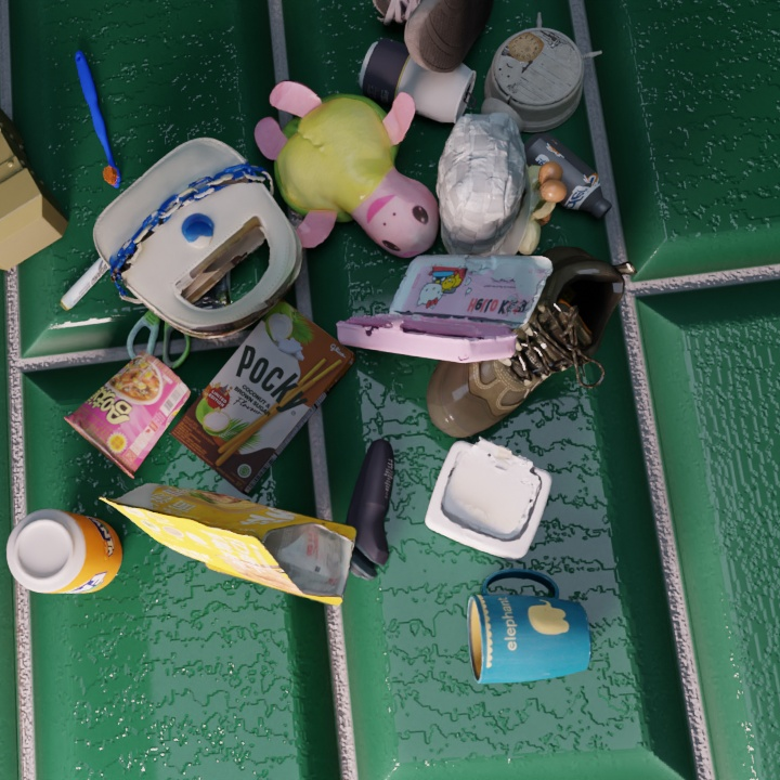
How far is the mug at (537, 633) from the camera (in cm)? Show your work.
Edges: (468, 626), (589, 626)
Real size ≈ 11.6 cm
Size in pixels = 589 - 468 = 121 px
Focal length ≈ 990 px
Depth = focal length · real size / size in pixels = 990 · 11.6 / 121 = 94.9 cm
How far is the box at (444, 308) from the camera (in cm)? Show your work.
Edges: (339, 321), (526, 324)
Real size ≈ 18.3 cm
Size in pixels = √((526 - 339)² + (324 - 321)²) = 187 px
Depth = focal length · real size / size in pixels = 990 · 18.3 / 187 = 96.9 cm
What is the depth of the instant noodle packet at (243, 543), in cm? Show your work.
Edges: (103, 501), (350, 563)
Real size ≈ 23.6 cm
Size in pixels = √((350 - 103)² + (563 - 501)²) = 255 px
Depth = focal length · real size / size in pixels = 990 · 23.6 / 255 = 91.6 cm
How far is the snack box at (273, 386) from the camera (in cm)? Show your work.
Edges: (316, 324), (207, 465)
Real size ≈ 18.9 cm
Size in pixels = √((316 - 207)² + (465 - 324)²) = 178 px
Depth = focal length · real size / size in pixels = 990 · 18.9 / 178 = 105.1 cm
